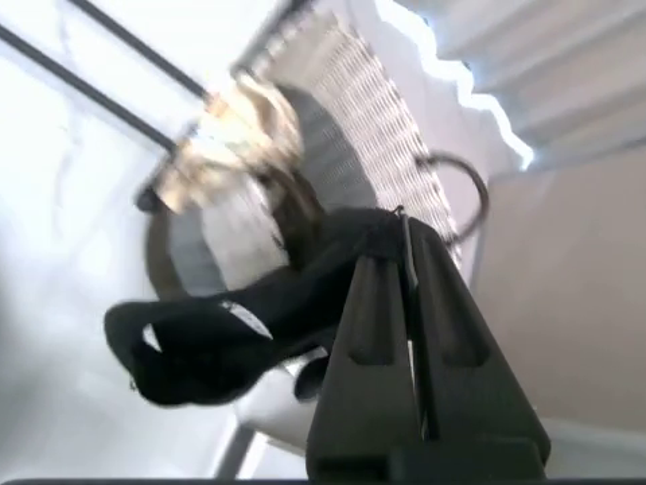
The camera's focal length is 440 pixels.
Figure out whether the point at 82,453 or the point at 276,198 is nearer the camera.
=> The point at 276,198
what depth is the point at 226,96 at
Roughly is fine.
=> 433mm
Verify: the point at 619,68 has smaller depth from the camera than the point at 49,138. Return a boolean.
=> False
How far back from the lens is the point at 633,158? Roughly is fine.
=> 1136mm
